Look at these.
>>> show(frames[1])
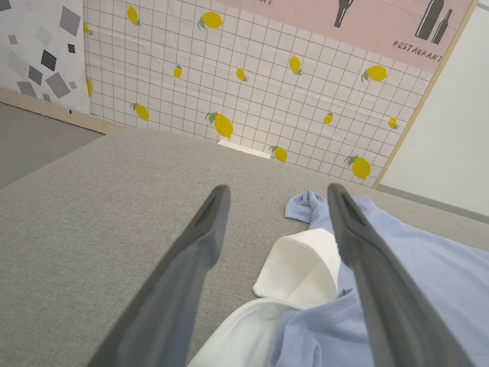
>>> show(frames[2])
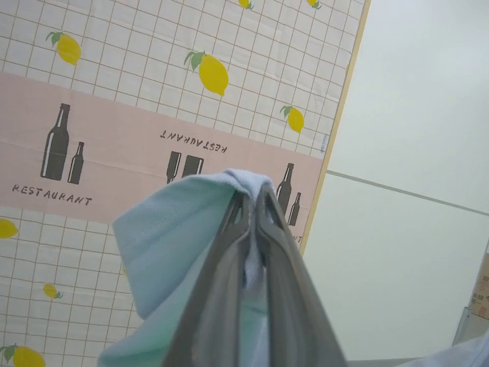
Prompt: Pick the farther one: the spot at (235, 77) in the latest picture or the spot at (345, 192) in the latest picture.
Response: the spot at (345, 192) in the latest picture

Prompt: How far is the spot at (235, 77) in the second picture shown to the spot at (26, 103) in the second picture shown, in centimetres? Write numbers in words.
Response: fifty-one centimetres

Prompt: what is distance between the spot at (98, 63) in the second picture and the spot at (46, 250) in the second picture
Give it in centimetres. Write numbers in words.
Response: forty-nine centimetres

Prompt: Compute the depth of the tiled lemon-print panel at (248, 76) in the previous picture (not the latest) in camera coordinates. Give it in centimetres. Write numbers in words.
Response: ninety centimetres

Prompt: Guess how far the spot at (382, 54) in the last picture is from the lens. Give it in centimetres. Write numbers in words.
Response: seventy-three centimetres

